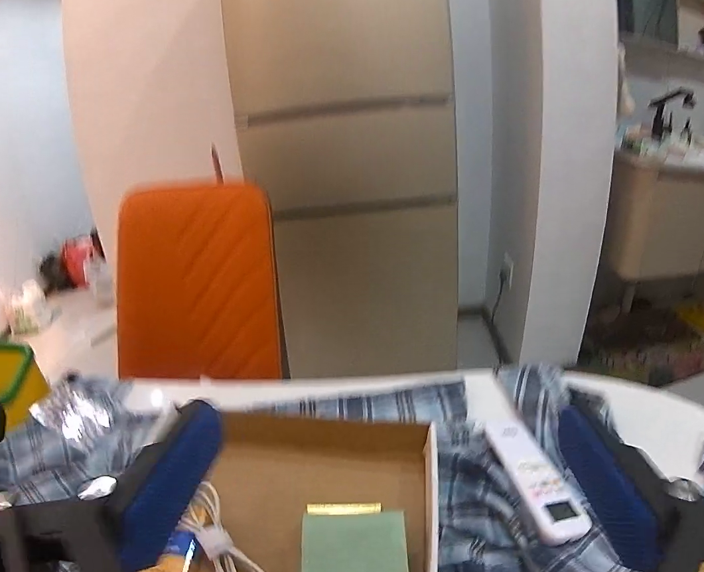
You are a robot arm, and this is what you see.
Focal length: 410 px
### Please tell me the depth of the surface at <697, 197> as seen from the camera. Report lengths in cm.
93.9 centimeters

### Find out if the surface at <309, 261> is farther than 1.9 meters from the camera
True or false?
False

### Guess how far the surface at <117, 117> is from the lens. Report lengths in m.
1.324 meters

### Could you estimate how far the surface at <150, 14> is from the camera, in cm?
113.4 centimeters

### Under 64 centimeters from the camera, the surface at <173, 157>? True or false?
False

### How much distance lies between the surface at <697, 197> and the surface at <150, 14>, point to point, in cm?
202.0 centimeters

